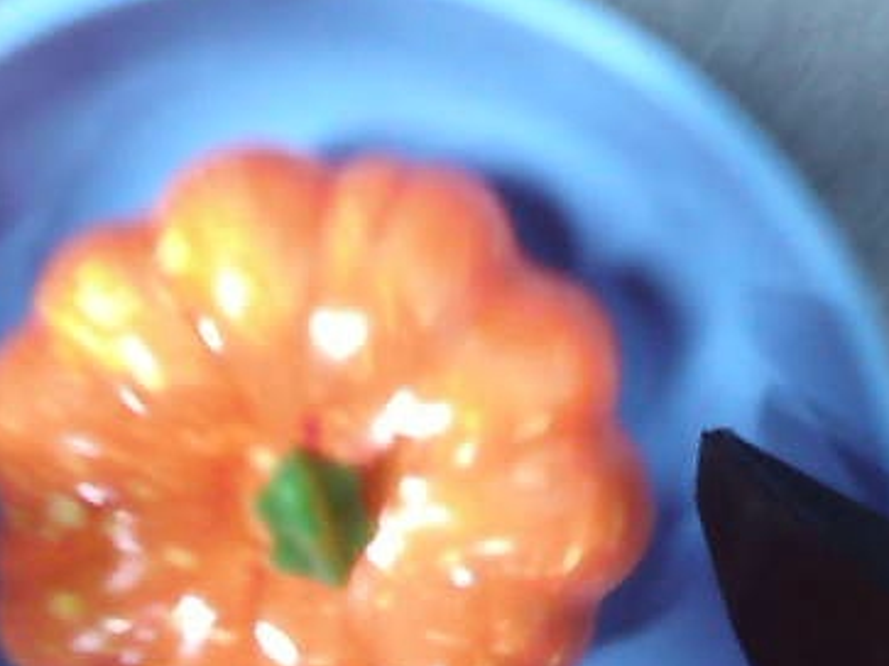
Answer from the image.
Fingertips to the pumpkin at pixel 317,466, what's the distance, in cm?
I'd put it at 0.8cm.
